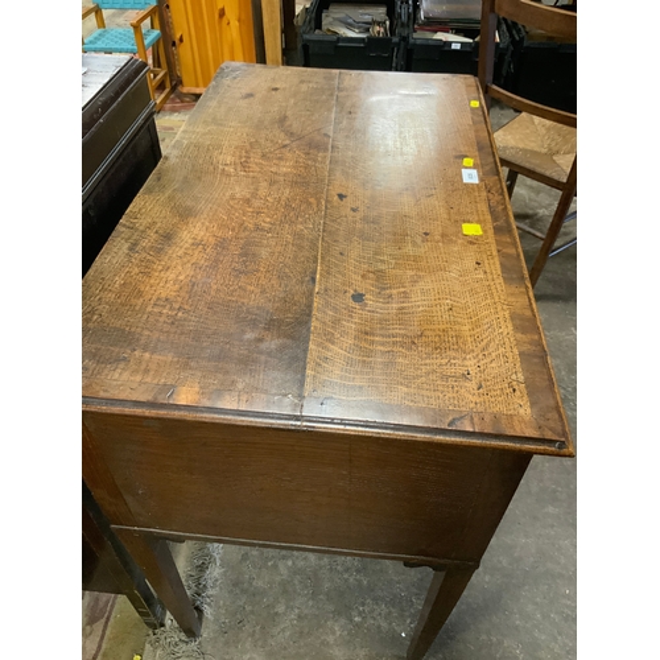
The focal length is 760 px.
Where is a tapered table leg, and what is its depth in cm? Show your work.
Position in the image: (163, 577)
Edges: (131, 529), (198, 635)
Apparent size = sqrt((198 - 131)**2 + (635 - 529)**2) = 125 px
Physical size ~ 17.9 cm
Distance = focal length * physical size / apparent size = 760 * 17.9 / 125 = 108.8 cm
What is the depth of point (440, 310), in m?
0.906
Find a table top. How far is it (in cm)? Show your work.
Position in the image: (325, 269)
Edges: (111, 242), (531, 297)
Apparent size = sqrt((531 - 111)**2 + (297 - 242)**2) = 424 px
Physical size ~ 52.5 cm
Distance = focal length * physical size / apparent size = 760 * 52.5 / 424 = 94.1 cm
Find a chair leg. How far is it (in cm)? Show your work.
Position in the image: (555, 225)
Edges: (532, 285), (576, 159)
Apparent size = sqrt((576 - 532)**2 + (285 - 159)**2) = 133 px
Physical size ~ 28.2 cm
Distance = focal length * physical size / apparent size = 760 * 28.2 / 133 = 161.1 cm
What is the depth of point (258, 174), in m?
1.082
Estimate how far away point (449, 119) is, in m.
1.196
